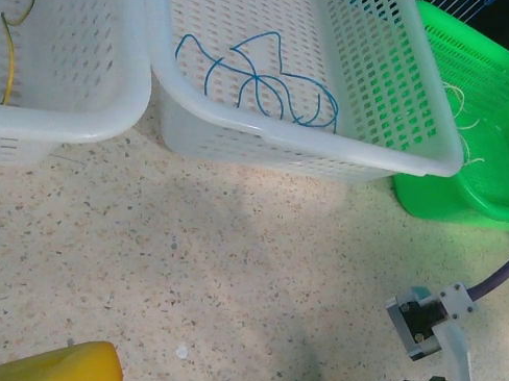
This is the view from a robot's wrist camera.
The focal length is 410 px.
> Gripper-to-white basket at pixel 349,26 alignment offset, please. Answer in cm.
3.1 to the right and 5.9 up
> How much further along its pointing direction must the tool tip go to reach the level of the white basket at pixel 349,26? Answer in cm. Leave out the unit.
43.3
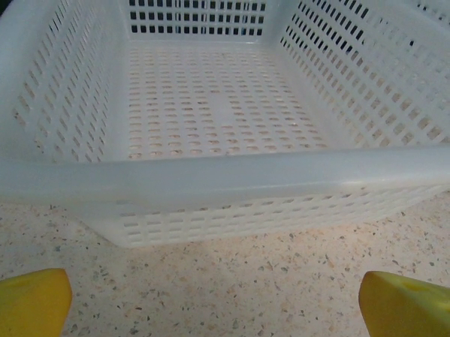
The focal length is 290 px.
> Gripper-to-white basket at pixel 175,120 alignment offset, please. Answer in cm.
3.5 to the left and 0.2 up
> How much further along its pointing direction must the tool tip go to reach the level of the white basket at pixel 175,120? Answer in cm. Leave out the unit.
18.7
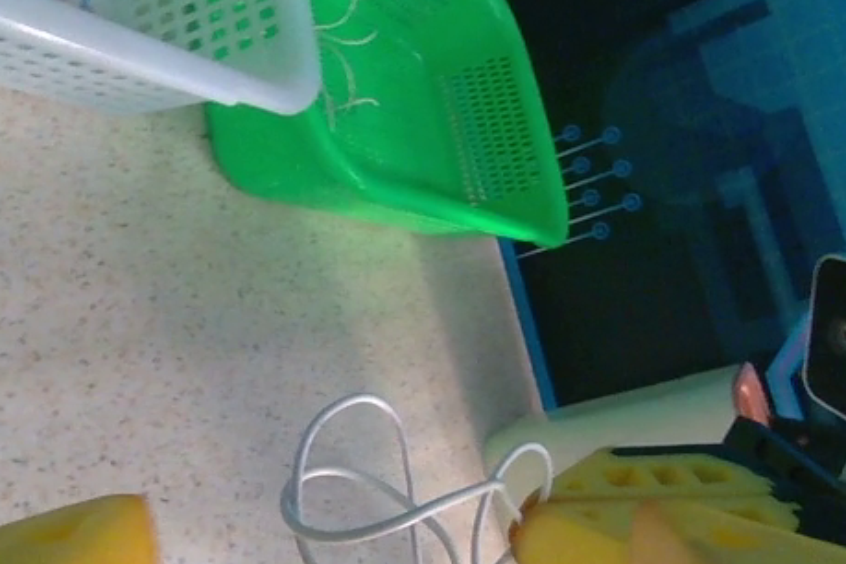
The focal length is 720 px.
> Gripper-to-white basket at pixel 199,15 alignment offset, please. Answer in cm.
9.7 to the left and 2.5 up
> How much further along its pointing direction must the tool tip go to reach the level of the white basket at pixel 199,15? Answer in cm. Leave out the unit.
31.4
